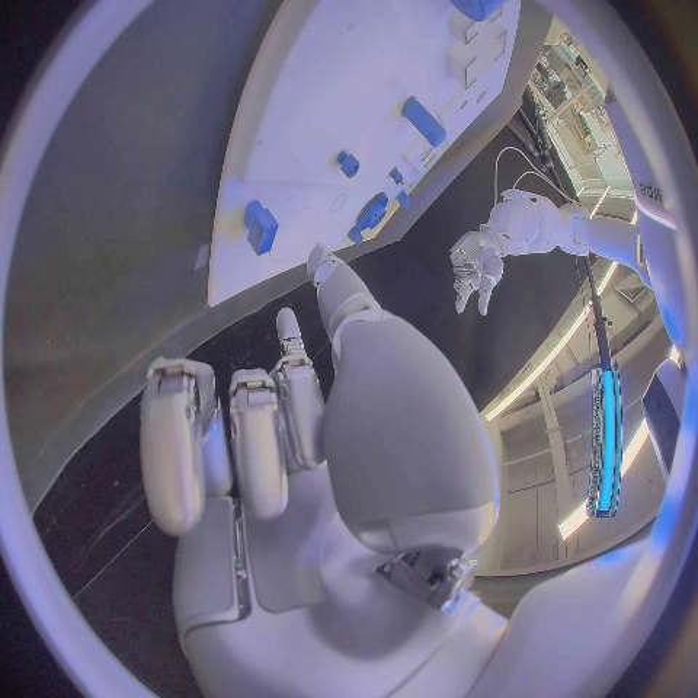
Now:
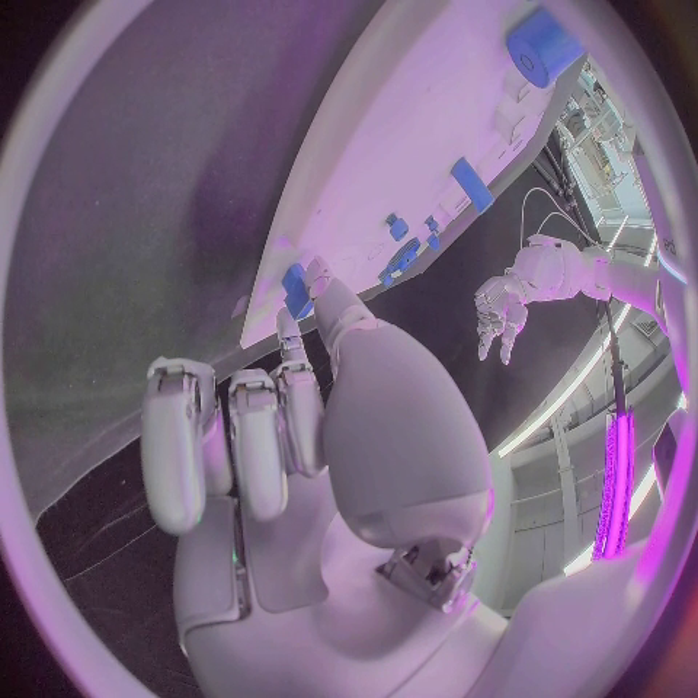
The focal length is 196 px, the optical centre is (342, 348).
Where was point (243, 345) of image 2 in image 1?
[210, 303]
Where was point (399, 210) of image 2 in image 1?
[349, 147]
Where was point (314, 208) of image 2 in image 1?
[256, 140]
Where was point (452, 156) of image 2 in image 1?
[400, 94]
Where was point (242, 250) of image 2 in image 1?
[197, 195]
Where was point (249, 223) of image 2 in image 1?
[202, 166]
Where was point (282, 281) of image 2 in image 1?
[240, 227]
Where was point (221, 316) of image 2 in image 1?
[184, 267]
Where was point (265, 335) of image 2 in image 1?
[232, 292]
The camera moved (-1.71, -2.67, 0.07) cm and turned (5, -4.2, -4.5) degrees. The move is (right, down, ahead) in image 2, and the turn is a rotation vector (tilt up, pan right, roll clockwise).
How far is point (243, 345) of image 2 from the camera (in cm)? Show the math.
In image 1: (210, 303)
Lens distortion: too large to triangulate
Depth ~ 17.1 cm
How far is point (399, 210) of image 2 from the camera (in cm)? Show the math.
In image 1: (349, 147)
Lens distortion: too large to triangulate
Depth ~ 12.4 cm
